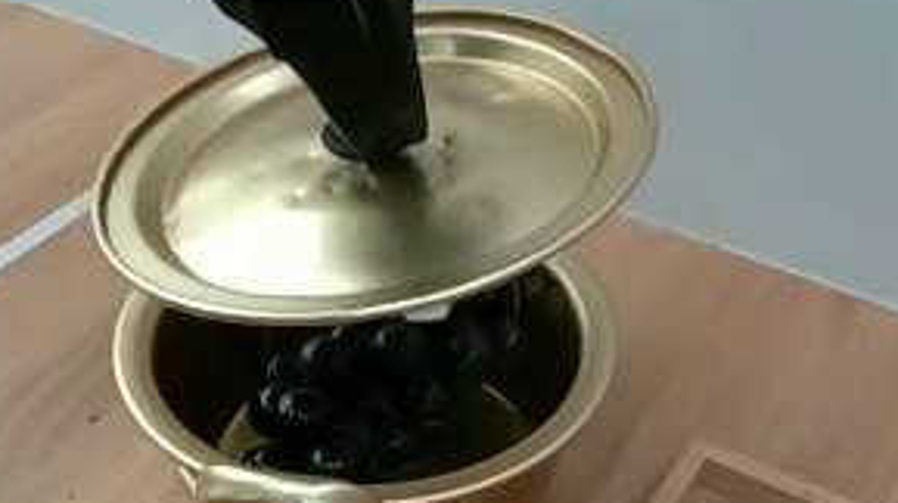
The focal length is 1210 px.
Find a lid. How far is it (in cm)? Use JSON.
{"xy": [228, 212], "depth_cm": 35.5}
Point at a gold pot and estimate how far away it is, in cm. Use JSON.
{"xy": [187, 371], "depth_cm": 42.3}
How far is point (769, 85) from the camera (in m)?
0.510
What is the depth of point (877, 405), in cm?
49.9
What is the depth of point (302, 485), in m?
0.323
